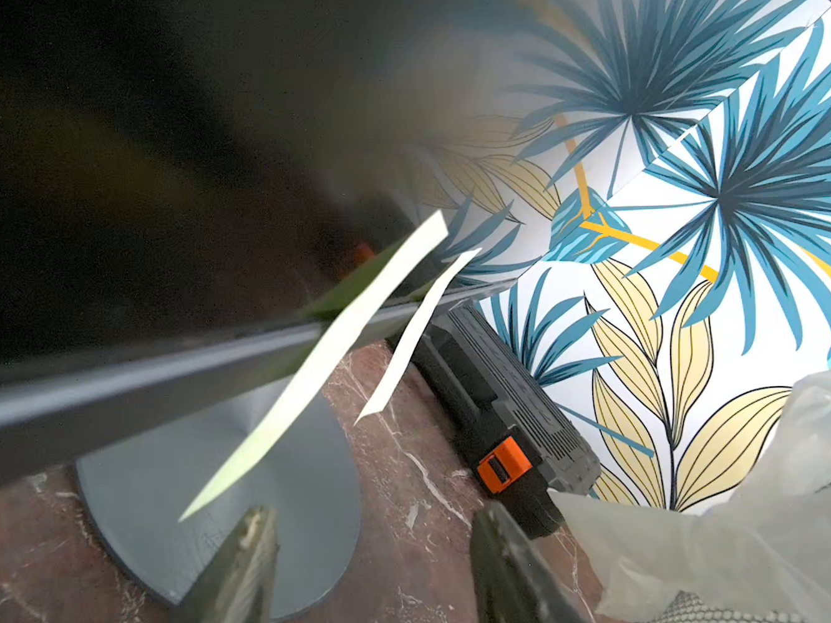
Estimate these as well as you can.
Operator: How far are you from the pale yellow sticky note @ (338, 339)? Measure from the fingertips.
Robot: 4.2 cm
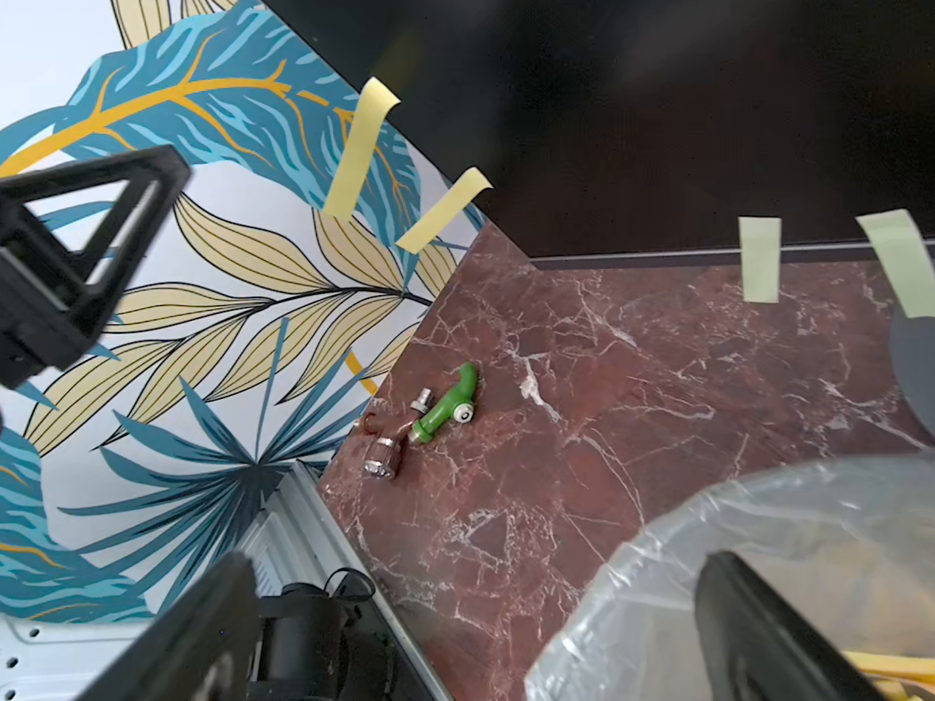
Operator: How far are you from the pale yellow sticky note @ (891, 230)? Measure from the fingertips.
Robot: 26.7 cm
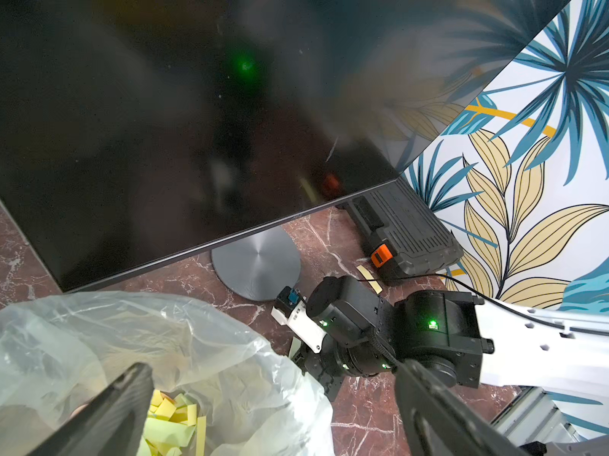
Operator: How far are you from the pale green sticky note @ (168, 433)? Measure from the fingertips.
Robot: 29.4 cm
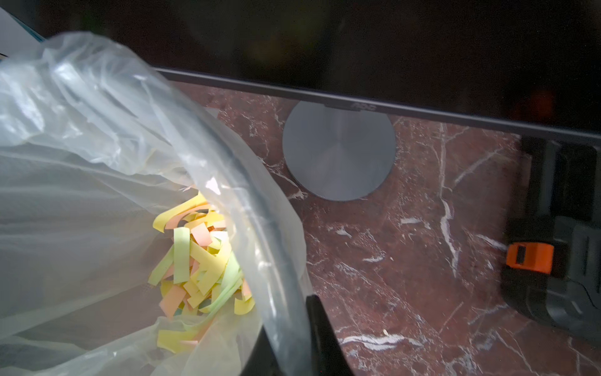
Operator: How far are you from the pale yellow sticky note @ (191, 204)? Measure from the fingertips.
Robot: 18.7 cm
